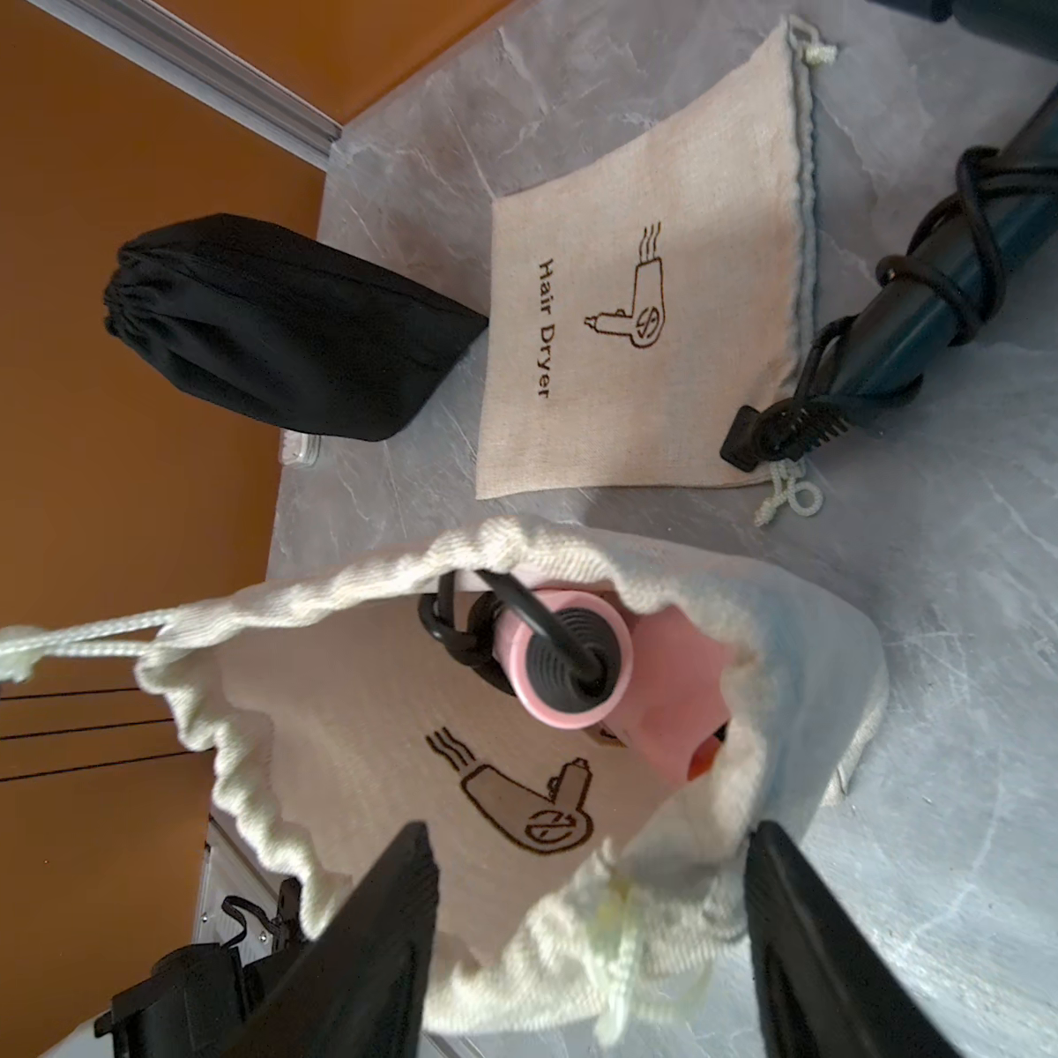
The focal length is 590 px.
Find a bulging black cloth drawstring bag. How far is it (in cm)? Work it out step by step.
Pixel: (275, 324)
Edges: (250, 417), (321, 243)
Size in pixels = √((321 - 250)² + (417 - 243)²) = 188 px
Physical size ≈ 12.7 cm
Distance = focal length · physical size / size in pixels = 590 · 12.7 / 188 = 39.9 cm
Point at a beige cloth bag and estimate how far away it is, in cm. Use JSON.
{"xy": [651, 258], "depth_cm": 35.8}
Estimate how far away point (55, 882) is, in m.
0.599
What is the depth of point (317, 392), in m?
0.421
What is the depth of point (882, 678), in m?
0.248
